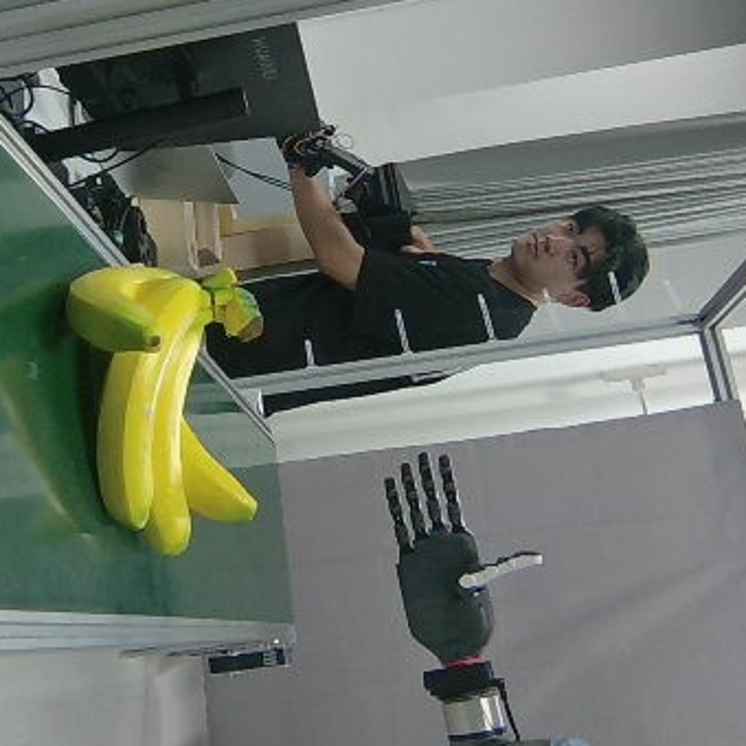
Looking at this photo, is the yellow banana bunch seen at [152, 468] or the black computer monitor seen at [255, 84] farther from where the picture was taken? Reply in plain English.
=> The black computer monitor.
